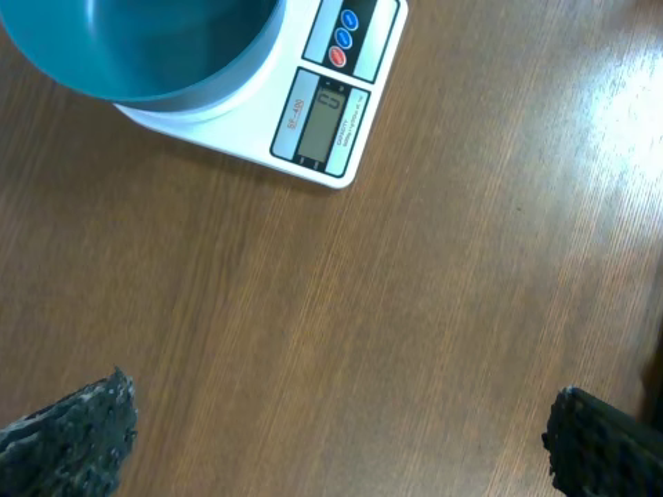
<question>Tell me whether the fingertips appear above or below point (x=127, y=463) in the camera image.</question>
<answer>above</answer>
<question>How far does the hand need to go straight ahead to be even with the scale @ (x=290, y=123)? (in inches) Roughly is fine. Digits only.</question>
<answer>10</answer>
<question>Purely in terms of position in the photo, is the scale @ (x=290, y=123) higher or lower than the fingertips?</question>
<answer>higher</answer>
